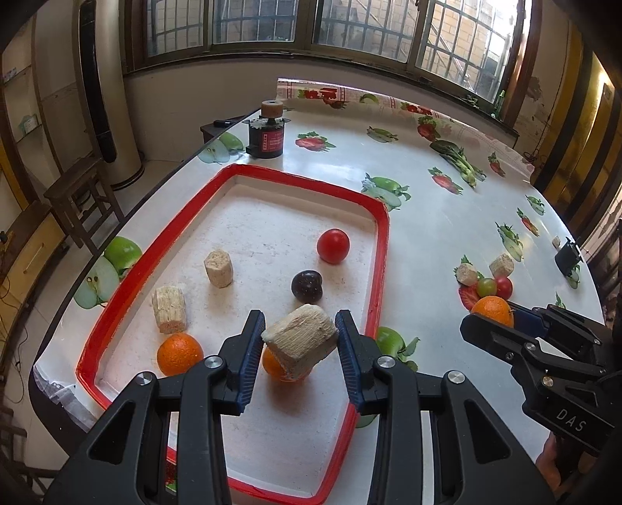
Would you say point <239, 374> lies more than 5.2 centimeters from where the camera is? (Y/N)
Y
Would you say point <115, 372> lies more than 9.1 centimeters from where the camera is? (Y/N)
Y
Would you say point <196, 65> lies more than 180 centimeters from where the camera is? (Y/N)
N
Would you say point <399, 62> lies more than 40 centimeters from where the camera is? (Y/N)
Y
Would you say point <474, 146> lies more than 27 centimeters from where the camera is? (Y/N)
Y
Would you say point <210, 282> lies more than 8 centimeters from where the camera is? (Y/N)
Y
